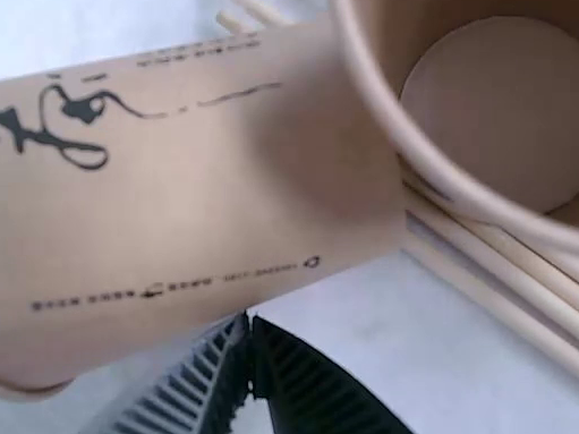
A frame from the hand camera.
> the depth at the point at (492,417)? (Unit: m)
0.133
> Estimate the distance from the camera to the point at (482,162). (Unit: m)
0.135
> The point at (116,31) or the point at (571,318): which one is farther away from the camera?
point at (116,31)
> Guess how far the point at (518,110) is from the lens. (Unit: m)
0.136
> Please estimate how far the point at (518,110) lies from the point at (571,318). (Unit: m)
0.054
> Judging from the image, how far is the point at (482,162) from the point at (492,417)? (Unit: m)
0.065
